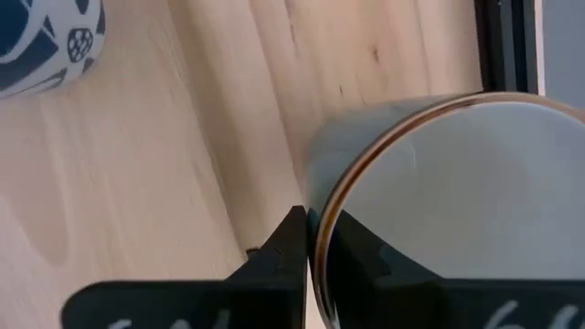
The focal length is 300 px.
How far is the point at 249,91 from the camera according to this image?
18.1 cm

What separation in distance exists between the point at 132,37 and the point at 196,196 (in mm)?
83

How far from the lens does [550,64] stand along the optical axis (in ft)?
0.648

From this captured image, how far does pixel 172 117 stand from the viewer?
149mm

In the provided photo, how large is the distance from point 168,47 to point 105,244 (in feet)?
0.370

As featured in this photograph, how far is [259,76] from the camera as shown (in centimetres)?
18.0

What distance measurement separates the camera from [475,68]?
19.1cm

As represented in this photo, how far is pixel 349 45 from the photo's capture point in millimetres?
184

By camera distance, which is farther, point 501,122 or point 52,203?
point 52,203

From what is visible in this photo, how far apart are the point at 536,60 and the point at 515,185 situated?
12.2 centimetres

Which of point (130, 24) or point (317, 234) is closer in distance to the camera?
point (317, 234)

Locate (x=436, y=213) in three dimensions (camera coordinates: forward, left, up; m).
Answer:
(0.126, -0.063, -0.020)

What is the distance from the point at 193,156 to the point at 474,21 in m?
0.190

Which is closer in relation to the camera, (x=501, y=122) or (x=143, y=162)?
(x=501, y=122)

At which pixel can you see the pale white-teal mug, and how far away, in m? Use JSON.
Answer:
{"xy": [430, 193], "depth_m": 0.124}

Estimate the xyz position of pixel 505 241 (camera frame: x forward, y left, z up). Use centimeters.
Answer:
(12.5, -9.2, -3.2)

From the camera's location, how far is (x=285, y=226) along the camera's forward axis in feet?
0.280

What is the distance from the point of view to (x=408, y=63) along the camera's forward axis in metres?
0.190
